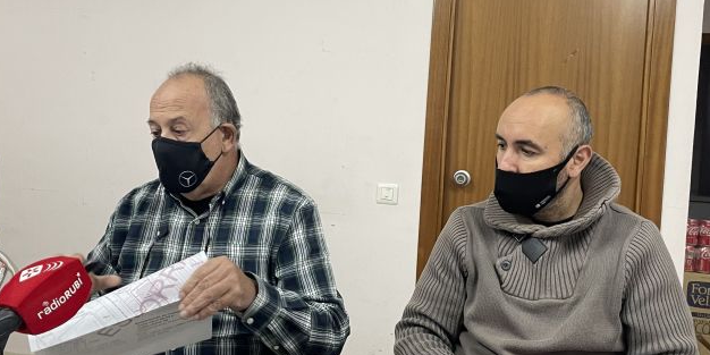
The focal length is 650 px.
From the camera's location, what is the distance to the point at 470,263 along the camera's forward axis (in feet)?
5.04

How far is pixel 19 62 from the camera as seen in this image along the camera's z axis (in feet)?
10.3

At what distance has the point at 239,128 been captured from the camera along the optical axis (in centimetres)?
161

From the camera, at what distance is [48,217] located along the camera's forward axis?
312 centimetres

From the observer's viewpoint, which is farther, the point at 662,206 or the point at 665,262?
the point at 662,206

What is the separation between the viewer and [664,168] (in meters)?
2.56

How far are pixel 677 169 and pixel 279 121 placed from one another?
63.8 inches

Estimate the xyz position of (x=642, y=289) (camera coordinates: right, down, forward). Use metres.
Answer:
(0.61, 0.24, 1.40)

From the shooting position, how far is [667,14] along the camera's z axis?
2534mm

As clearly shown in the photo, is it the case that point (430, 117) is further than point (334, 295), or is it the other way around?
point (430, 117)

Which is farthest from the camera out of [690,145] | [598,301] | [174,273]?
[690,145]

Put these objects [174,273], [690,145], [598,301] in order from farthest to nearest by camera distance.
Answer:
[690,145]
[598,301]
[174,273]

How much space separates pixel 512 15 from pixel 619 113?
1.92 feet

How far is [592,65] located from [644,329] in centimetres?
150

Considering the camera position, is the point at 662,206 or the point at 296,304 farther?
the point at 662,206

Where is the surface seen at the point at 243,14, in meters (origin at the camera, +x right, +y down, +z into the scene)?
(-0.50, -0.73, 2.88)

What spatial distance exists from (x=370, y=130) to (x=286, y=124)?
378 mm

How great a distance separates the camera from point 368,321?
2799 mm

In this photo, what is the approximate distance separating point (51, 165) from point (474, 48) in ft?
6.77

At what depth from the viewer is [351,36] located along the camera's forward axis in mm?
2782

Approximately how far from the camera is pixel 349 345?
281cm

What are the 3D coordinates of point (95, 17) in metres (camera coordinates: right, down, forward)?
(-1.23, -0.76, 3.03)

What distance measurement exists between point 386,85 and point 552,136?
132cm
